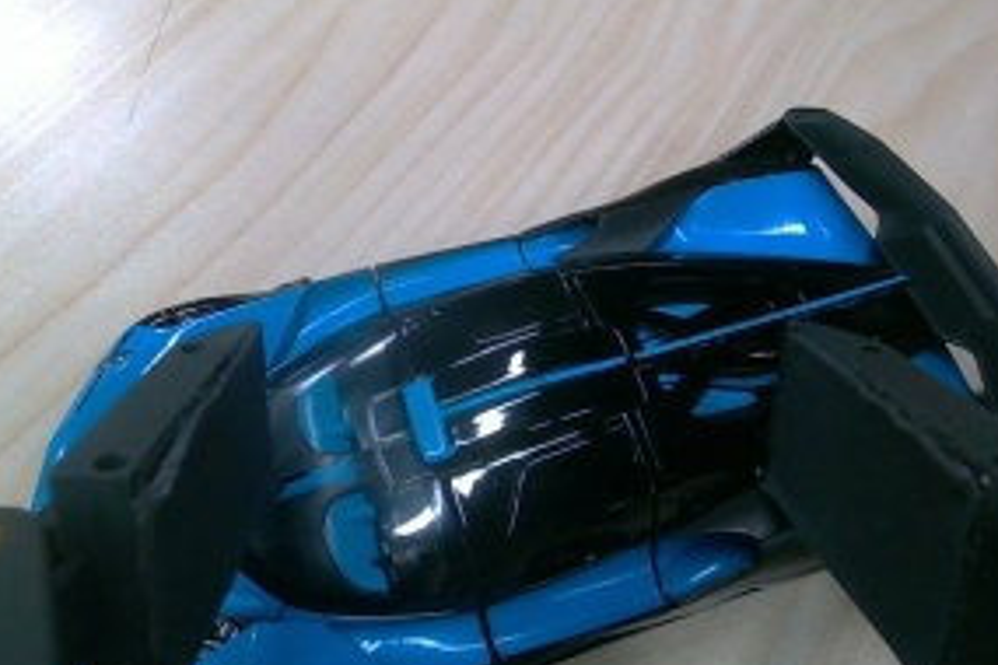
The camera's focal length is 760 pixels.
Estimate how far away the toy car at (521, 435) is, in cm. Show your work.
Physical size ≈ 5.8 cm
Opposite edges: (463, 249), (588, 647)
Size in the image = √((588 − 463)² + (647 − 249)²) = 417 px
Distance from the camera = focal length × physical size ÷ size in the image = 760 × 5.8 ÷ 417 = 10.6 cm
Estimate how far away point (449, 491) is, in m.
0.10
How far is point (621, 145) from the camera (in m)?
0.17
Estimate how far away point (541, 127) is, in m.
0.17
